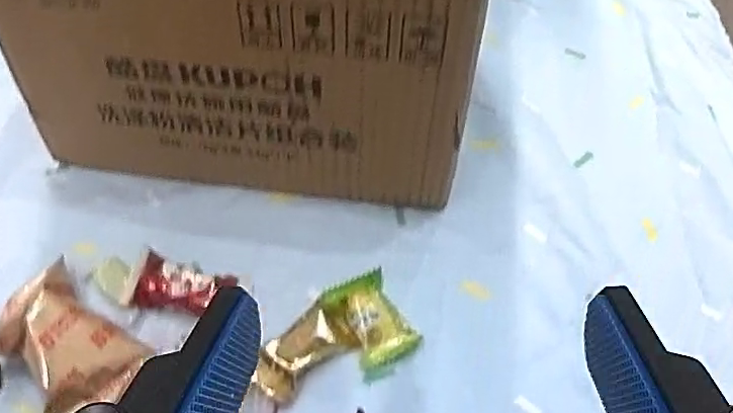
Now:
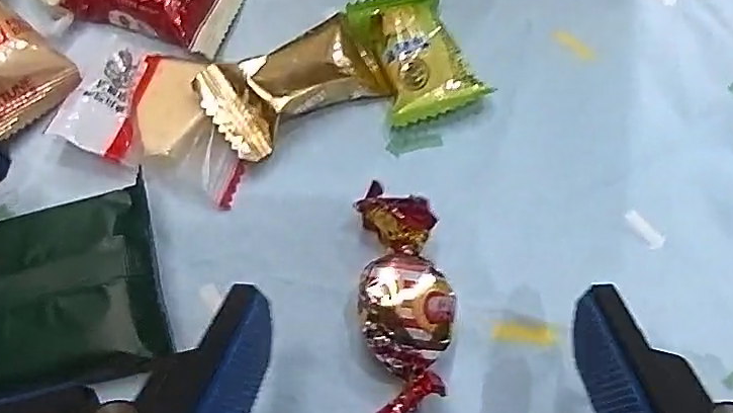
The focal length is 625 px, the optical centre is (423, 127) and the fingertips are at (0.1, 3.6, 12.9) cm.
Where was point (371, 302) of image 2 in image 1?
out of view
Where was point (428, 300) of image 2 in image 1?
out of view
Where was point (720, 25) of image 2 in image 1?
[580, 251]
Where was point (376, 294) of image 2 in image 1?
out of view
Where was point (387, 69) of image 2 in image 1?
[355, 332]
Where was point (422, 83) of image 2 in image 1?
[378, 340]
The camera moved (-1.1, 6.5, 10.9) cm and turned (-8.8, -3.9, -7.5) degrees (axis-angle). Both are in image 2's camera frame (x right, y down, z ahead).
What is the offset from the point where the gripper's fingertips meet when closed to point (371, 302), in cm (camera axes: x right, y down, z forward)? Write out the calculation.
Match in image 1: out of view, so can't triangulate
Estimated depth ~ 13.6 cm
Right of the camera = (x - centre x) * depth / focal length = (371 - 423) * 13.6 / 625 = -1.1 cm
Down from the camera = (y - centre y) * depth / focal length = (302 - 127) * 13.6 / 625 = 3.8 cm
Offset = (right, down, depth) - fingertips = (-1.1, 3.8, 13.6) - (0.1, 3.6, 12.9) = (-1.2, 0.2, 0.7) cm
Is that point where the fingertips would close? maybe
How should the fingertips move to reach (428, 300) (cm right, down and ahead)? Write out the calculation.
Match in image 1: out of view, so can't triangulate
Estimated depth ~ 13.6 cm
Right of the camera = (x - centre x) * depth / focal length = (428 - 423) * 13.6 / 625 = 0.1 cm
Down from the camera = (y - centre y) * depth / focal length = (300 - 127) * 13.6 / 625 = 3.8 cm
Offset = (right, down, depth) - fingertips = (0.1, 3.8, 13.6) - (0.1, 3.6, 12.9) = (0.0, 0.2, 0.7) cm
Is that point where the fingertips would close? maybe
